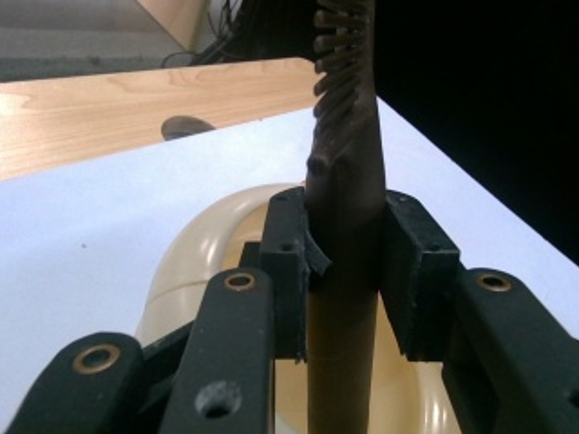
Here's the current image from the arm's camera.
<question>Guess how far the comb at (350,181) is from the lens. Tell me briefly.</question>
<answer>It's 9.1 cm away.</answer>
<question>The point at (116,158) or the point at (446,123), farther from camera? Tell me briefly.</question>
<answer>the point at (446,123)</answer>
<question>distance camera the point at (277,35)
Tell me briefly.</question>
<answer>130.3 cm.</answer>
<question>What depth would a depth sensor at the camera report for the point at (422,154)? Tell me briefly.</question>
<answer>I'd say 40.6 cm.</answer>
